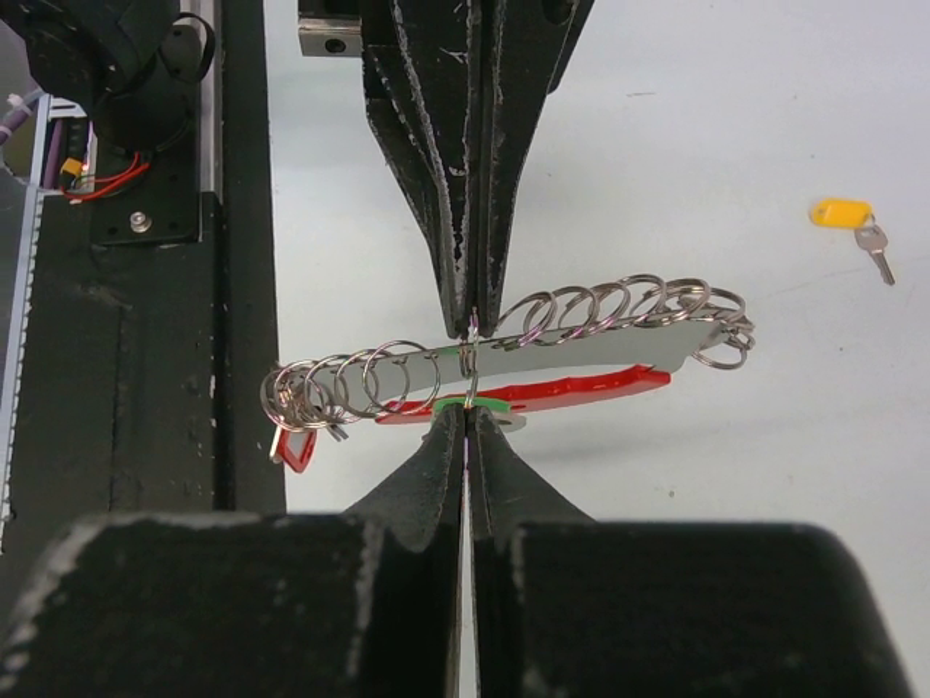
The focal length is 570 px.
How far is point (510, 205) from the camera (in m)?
0.138
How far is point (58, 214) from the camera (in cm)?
39.9
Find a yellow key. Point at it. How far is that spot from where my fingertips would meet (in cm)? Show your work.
Where the fingertips would meet: at (467, 417), depth ≈ 14.9 cm
Yellow key: at (834, 211), depth ≈ 45.4 cm
Ahead = object depth - fingertip depth = 45.4 - 14.9 = 30.5 cm
Right of the fingertips ≈ 29.5 cm
Down from the fingertips ≈ -13.1 cm
Distance = √(ahead² + right² + down²) = √(30.5² + 29.5² + (-13.1)²) = 44.4 cm
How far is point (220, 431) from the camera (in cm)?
36.4
